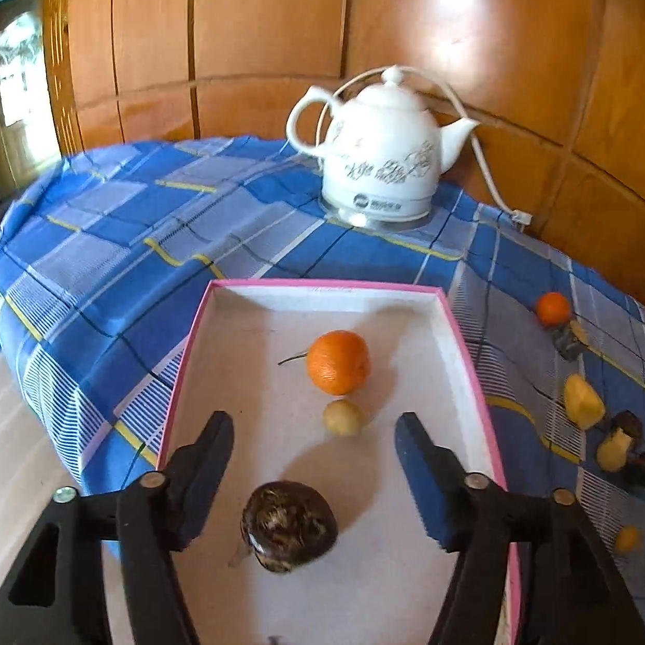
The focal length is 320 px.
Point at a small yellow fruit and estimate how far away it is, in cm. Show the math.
Location: (342, 416)
Endpoints: (327, 404), (359, 431)
Size in the image = sqrt((359 - 327)**2 + (431 - 404)**2) = 42 px
Physical size ~ 2.5 cm
Depth = focal length * physical size / size in the image = 320 * 2.5 / 42 = 19.0 cm
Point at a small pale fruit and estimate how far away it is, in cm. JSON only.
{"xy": [578, 400], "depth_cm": 19.2}
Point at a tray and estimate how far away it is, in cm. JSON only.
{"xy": [380, 585], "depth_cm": 12.9}
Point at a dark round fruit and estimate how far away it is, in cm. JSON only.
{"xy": [288, 524], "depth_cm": 13.1}
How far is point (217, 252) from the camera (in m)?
0.291
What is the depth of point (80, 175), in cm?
50.0
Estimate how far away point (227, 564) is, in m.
0.134
